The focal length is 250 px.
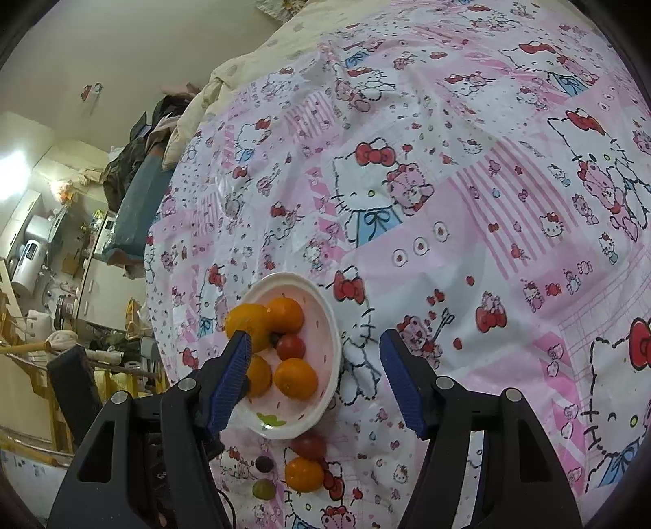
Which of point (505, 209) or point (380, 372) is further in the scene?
point (380, 372)

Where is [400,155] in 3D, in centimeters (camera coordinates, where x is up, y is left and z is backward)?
(12.5, -9.3, -24.1)

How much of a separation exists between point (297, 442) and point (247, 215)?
338mm

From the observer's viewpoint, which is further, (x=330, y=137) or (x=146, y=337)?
(x=146, y=337)

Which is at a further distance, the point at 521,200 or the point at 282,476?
the point at 282,476

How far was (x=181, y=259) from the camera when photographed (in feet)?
1.667

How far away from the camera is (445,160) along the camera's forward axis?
0.188 m

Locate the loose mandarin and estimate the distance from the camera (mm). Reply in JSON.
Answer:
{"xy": [304, 474], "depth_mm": 193}

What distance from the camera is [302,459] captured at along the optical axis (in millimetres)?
211

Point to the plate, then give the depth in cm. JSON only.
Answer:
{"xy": [332, 326], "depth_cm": 23.3}

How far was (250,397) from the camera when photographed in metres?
0.294

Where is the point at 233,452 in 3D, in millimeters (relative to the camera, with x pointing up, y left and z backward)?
(-267, 121, -285)

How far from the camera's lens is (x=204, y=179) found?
21.87 inches

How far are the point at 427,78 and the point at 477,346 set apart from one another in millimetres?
296

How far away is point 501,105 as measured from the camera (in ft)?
0.527

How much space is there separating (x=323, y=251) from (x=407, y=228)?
0.331 feet

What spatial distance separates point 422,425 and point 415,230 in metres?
0.183

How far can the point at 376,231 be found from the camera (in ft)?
0.797

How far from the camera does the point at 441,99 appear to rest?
0.192 m
